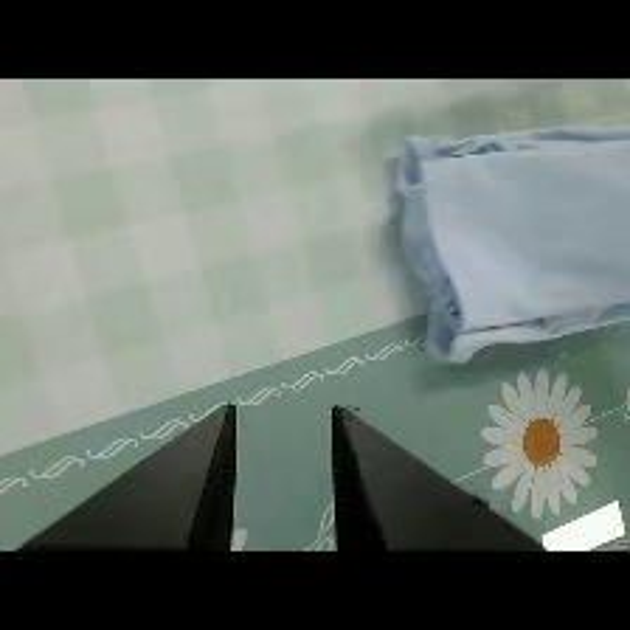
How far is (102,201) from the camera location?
0.43m

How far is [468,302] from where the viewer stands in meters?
0.50

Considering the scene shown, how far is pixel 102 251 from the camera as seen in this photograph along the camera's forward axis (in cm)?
43.1

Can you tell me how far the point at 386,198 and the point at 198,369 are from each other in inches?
7.59

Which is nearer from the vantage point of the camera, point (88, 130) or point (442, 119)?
point (88, 130)

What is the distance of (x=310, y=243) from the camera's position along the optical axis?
486mm

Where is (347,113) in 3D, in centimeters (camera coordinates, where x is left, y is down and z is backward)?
(-4.0, -15.7, -49.9)

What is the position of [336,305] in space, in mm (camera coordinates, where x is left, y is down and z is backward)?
(-31, -15, -492)

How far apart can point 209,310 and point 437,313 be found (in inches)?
7.11

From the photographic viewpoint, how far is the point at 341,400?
49.1 cm

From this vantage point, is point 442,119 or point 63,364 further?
point 442,119

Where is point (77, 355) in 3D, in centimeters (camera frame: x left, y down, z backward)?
(13.6, 1.9, -42.3)

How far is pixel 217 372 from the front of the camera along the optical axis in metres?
0.46

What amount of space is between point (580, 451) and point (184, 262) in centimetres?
37.2

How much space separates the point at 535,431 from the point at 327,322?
0.21m

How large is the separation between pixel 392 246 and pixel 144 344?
0.20 meters

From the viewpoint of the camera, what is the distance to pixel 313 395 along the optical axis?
0.48m

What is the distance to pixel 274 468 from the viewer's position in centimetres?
47.0

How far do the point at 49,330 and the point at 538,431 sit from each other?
1.279ft

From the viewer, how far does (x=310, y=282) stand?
19.10 inches
